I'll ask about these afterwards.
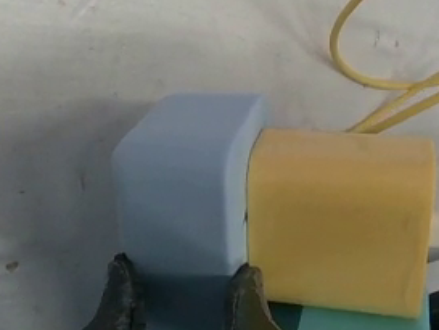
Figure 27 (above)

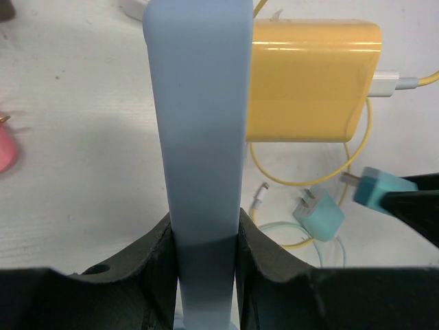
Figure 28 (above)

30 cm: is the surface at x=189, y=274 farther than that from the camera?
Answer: no
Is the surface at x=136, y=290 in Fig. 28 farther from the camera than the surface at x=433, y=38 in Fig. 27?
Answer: no
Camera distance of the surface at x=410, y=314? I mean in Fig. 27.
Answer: ~14.7 cm
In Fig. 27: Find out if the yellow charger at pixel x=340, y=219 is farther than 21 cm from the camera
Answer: no
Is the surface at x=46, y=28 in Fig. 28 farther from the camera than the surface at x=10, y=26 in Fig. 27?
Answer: yes
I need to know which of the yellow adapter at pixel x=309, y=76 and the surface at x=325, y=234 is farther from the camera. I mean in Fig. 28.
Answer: the surface at x=325, y=234
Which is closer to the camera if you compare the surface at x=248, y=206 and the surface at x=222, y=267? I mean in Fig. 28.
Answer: the surface at x=222, y=267
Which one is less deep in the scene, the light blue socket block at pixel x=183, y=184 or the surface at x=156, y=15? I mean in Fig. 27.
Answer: the light blue socket block at pixel x=183, y=184
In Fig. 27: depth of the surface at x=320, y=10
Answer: ~23.2 cm
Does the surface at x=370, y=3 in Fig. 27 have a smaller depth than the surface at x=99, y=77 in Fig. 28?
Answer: no
